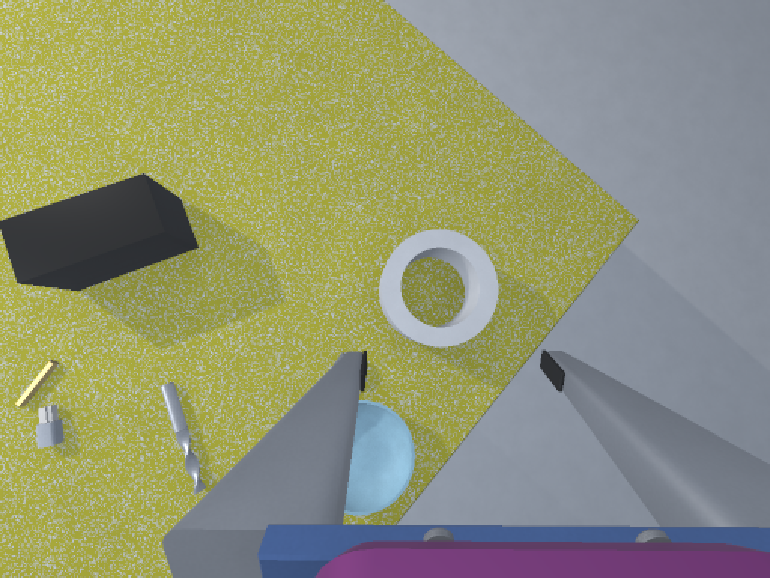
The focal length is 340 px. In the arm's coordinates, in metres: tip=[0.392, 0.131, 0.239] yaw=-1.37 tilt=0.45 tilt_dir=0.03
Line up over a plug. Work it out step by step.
Plug: pixel (48, 426)
Spot straight below the gripper: (397, 337)
Error right in the picture ≈ -0.332 m
Error up in the picture ≈ -0.081 m
Picture right, in the arm's axes = (cos(yaw), sin(yaw)) = (cos(-1.37), sin(-1.37)) = (0.199, -0.980)
Picture up, in the arm's axes = (-sin(yaw), cos(yaw)) = (0.980, 0.199)
Move = error right × picture right + error up × picture up = -0.332 × (0.199, -0.980) + (-0.081) × (0.980, 0.199) = (-0.145, 0.309) m
New position = tip + move = (0.392, 0.131) + (-0.145, 0.309) = (0.247, 0.440) m
Length of the move = √((-0.145)² + 0.309²) = 0.341 m
Lined up already (within 0.02 m)? 0.341 ≥ 0.02, so no
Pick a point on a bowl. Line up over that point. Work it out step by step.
Bowl: pixel (378, 459)
Spot straight below the gripper: (397, 337)
Error right in the picture ≈ -0.021 m
Error up in the picture ≈ -0.121 m
Picture right, in the arm's axes = (cos(yaw), sin(yaw)) = (cos(-1.37), sin(-1.37)) = (0.199, -0.980)
Picture up, in the arm's axes = (-sin(yaw), cos(yaw)) = (0.980, 0.199)
Move = error right × picture right + error up × picture up = -0.021 × (0.199, -0.980) + (-0.121) × (0.980, 0.199) = (-0.123, -0.003) m
New position = tip + move = (0.392, 0.131) + (-0.123, -0.003) = (0.269, 0.128) m
Length of the move = √((-0.123)² + (-0.003)²) = 0.123 m
Lined up already (within 0.02 m)? 0.123 ≥ 0.02, so no
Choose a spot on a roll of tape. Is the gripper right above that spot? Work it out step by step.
Roll of tape: pixel (469, 273)
Spot straight below the gripper: (397, 337)
Error right in the picture ≈ 0.072 m
Error up in the picture ≈ 0.066 m
Picture right, in the arm's axes = (cos(yaw), sin(yaw)) = (cos(-1.37), sin(-1.37)) = (0.199, -0.980)
Picture up, in the arm's axes = (-sin(yaw), cos(yaw)) = (0.980, 0.199)
Move = error right × picture right + error up × picture up = 0.072 × (0.199, -0.980) + 0.066 × (0.980, 0.199) = (0.079, -0.057) m
New position = tip + move = (0.392, 0.131) + (0.079, -0.057) = (0.471, 0.074) m
Length of the move = √(0.079² + (-0.057)²) = 0.097 m
Lined up (within 0.02 m)? 0.097 ≥ 0.02, so no
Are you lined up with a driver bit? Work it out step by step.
Driver bit: pixel (36, 383)
Spot straight below the gripper: (397, 337)
Error right in the picture ≈ -0.351 m
Error up in the picture ≈ -0.042 m
Picture right, in the arm's axes = (cos(yaw), sin(yaw)) = (cos(-1.37), sin(-1.37)) = (0.199, -0.980)
Picture up, in the arm's axes = (-sin(yaw), cos(yaw)) = (0.980, 0.199)
Move = error right × picture right + error up × picture up = -0.351 × (0.199, -0.980) + (-0.042) × (0.980, 0.199) = (-0.111, 0.336) m
New position = tip + move = (0.392, 0.131) + (-0.111, 0.336) = (0.281, 0.467) m
Length of the move = √((-0.111)² + 0.336²) = 0.354 m
Lined up (within 0.02 m)? 0.354 ≥ 0.02, so no
